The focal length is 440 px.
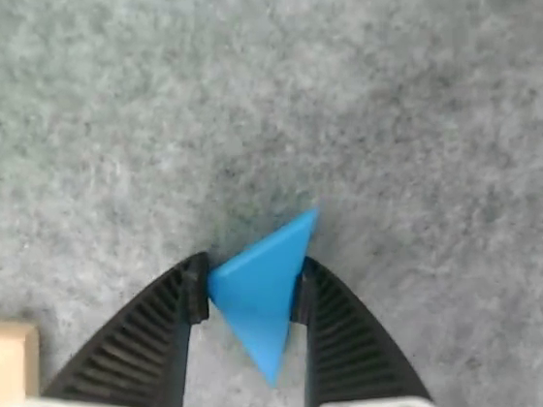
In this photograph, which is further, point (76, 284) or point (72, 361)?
point (76, 284)

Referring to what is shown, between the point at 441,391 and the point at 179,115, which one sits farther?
the point at 441,391

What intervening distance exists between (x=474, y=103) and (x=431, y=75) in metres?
0.013

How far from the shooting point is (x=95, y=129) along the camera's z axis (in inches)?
4.29

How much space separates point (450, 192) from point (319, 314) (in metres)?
0.048

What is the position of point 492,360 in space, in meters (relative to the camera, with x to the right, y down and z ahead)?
(0.063, 0.045, 0.130)

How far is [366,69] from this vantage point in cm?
10.9

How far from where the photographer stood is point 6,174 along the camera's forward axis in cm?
11.1

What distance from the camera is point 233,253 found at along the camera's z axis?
0.119 meters

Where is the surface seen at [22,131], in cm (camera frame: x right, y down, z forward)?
(-6.2, -1.8, 10.8)

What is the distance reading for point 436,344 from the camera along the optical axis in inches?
5.05

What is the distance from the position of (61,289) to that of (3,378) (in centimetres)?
2.7

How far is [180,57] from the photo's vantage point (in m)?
0.106

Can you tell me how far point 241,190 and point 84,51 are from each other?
0.167 feet

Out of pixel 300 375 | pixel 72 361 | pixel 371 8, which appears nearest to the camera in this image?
pixel 72 361

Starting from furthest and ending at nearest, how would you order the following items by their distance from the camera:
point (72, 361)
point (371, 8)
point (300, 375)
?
point (300, 375) > point (371, 8) > point (72, 361)

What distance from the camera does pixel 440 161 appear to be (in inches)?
4.55

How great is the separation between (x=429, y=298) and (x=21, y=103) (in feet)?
0.389

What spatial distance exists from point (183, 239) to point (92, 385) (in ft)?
0.146

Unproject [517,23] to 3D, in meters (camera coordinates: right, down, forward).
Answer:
(0.059, -0.043, 0.108)

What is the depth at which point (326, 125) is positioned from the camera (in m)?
0.112

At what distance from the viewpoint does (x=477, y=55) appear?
0.110 metres
